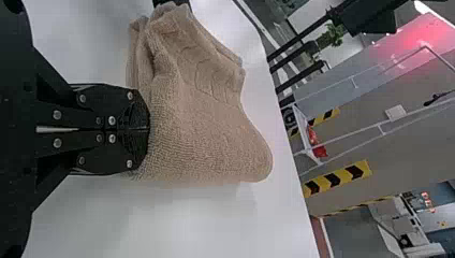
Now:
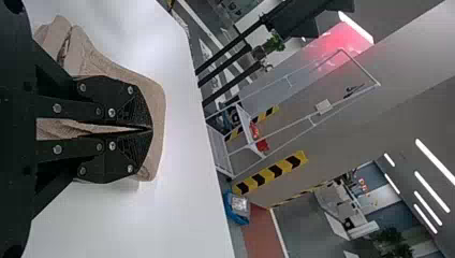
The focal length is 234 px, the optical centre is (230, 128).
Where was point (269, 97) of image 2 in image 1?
[330, 99]
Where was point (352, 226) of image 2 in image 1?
[410, 244]
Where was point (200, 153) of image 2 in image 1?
[290, 181]
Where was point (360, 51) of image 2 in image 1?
[449, 48]
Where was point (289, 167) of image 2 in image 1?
[348, 177]
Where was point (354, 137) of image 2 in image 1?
[435, 151]
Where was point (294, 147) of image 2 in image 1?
[357, 156]
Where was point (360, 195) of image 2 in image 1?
[419, 209]
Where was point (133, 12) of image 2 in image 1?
[215, 14]
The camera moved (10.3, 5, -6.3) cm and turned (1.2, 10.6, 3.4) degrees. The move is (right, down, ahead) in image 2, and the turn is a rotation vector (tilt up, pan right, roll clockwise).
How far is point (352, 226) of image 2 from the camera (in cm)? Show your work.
In image 1: (410, 244)
Lens distortion: small
With the camera's turn undone = (410, 244) rotated by (-1.2, -10.6, -3.4) degrees = (356, 228)
Parallax in x = 356 - 352 = 4 px, too small to triangulate
Estimated depth ≈ 769.2 cm
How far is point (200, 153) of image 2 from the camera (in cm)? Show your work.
In image 1: (290, 181)
Lens distortion: small
With the camera's turn undone = (290, 181) rotated by (-1.2, -10.6, -3.4) degrees = (249, 182)
Parallax in x = 249 - 200 = 49 px
Pixels from centre = 249 - 230 = 19 px
Depth = (focal length × move right - pixels from centre × move ahead) / parallax = (234 × 10.3 - 19 × (-6.3)) / 49 = (2410.2 - (-119.7)) / 49 = 2529.9 / 49 = 51.6 cm
